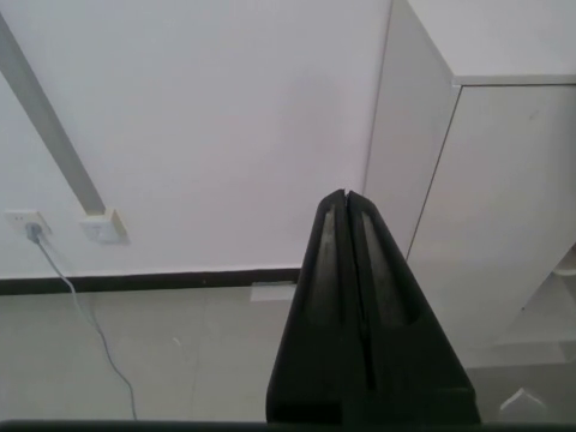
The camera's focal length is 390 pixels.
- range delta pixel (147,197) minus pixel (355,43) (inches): 9.5
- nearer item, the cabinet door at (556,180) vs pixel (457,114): pixel (457,114)
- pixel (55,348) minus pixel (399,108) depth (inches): 18.6
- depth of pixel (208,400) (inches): 36.6
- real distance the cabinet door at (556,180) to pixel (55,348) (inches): 44.3
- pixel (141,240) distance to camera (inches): 38.0
